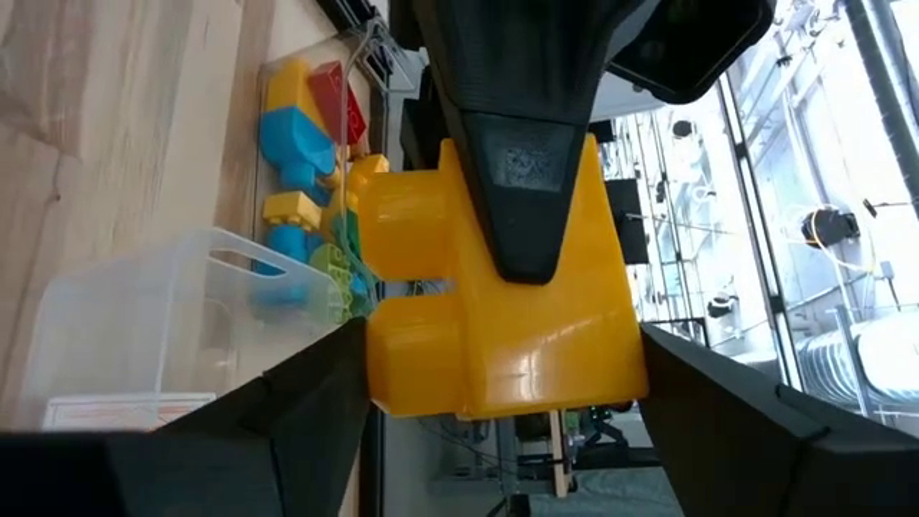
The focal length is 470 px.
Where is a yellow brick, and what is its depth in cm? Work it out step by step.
Position in the image: (289, 207)
Edge pixels: (265, 203), (321, 214)
Span in pixels = sqrt((321 - 265)^2 + (214 - 203)^2) = 57 px
Physical span ≈ 4.4 cm
Distance from the camera = focal length * physical span / span in pixels = 470 * 4.4 / 57 = 36.3 cm
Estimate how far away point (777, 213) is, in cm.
380.7
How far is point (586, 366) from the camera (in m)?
0.09
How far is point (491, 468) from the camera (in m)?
3.30
